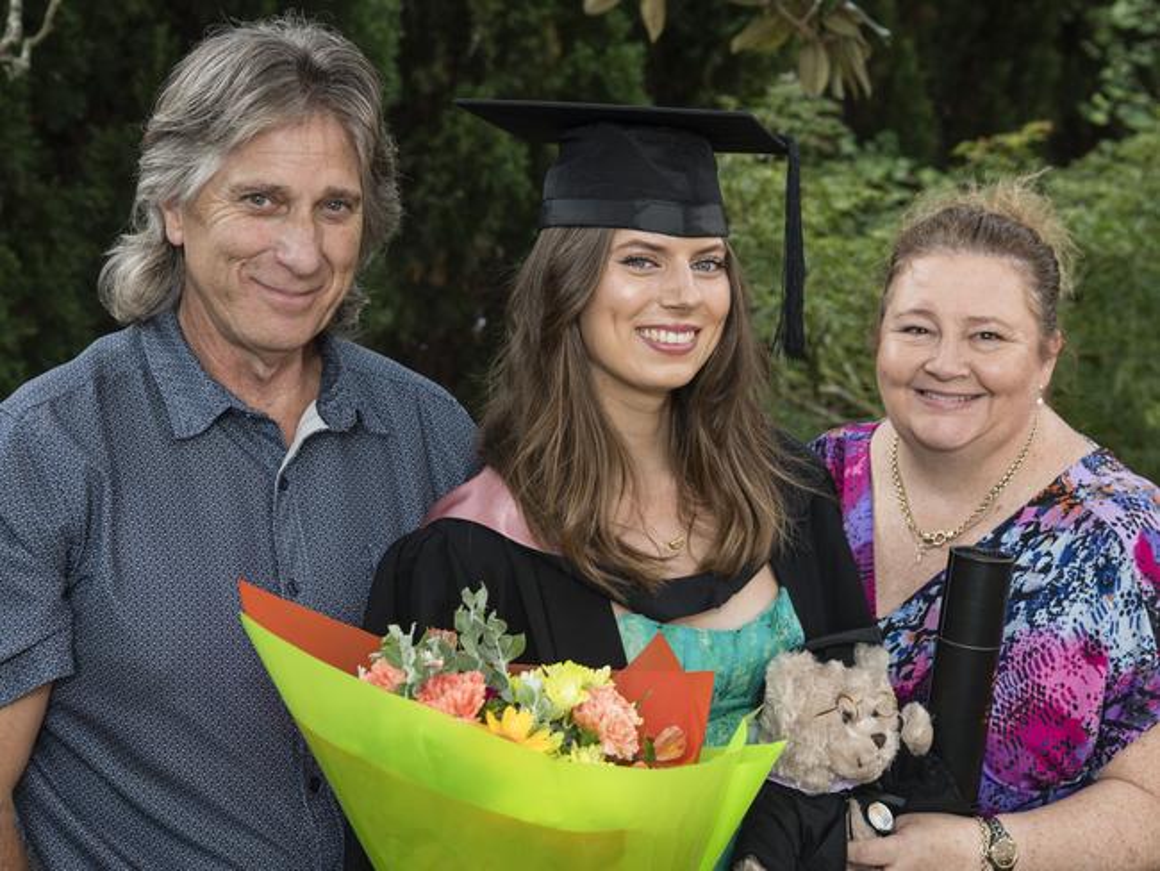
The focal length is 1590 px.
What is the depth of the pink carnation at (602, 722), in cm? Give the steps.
Endpoints: (584, 696), (640, 751)
True span: about 9.6 cm
Apparent span = sqrt((640 - 584)^2 + (751 - 696)^2) = 78 px
Depth = focal length * true span / apparent span = 1590 * 9.6 / 78 = 195.7 cm
